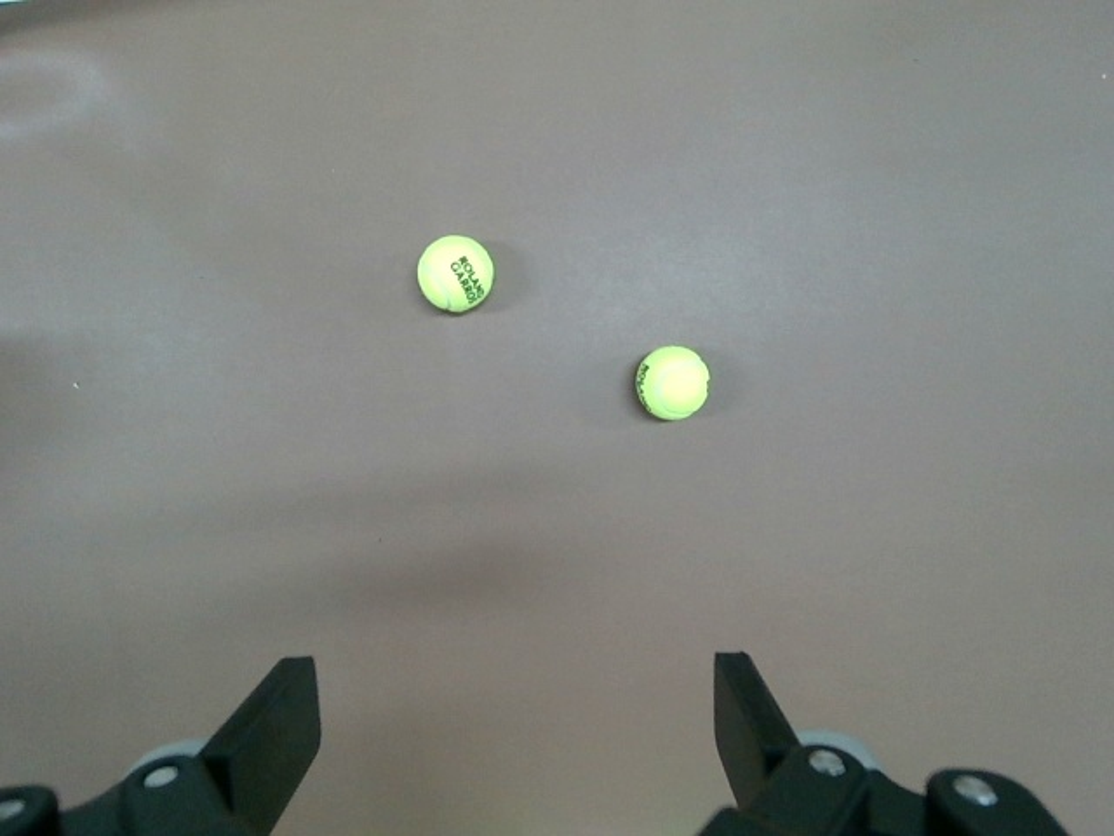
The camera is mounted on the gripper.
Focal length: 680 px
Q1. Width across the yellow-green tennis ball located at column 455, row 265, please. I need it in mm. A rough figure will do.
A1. roughly 67 mm

